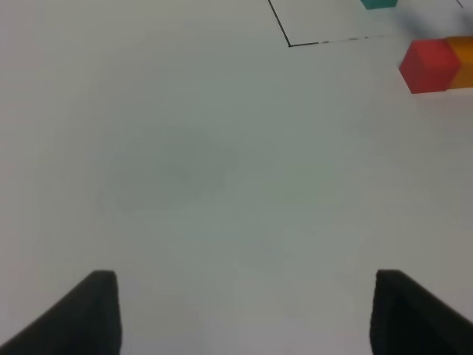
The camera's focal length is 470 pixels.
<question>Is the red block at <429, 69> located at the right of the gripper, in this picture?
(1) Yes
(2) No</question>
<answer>(1) Yes</answer>
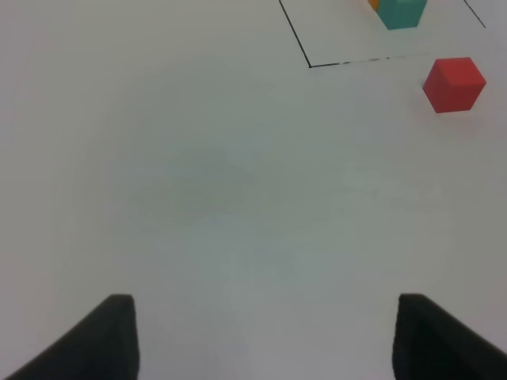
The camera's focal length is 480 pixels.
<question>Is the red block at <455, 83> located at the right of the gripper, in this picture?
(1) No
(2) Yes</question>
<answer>(2) Yes</answer>
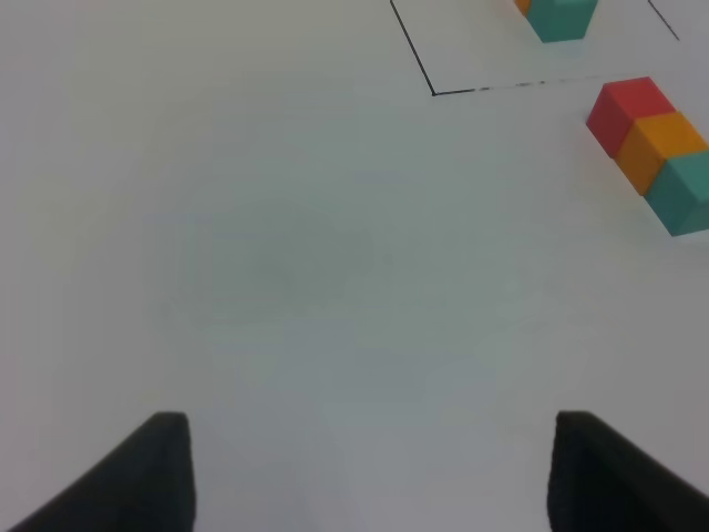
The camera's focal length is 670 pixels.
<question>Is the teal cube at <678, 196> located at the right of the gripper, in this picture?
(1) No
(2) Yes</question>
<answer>(2) Yes</answer>
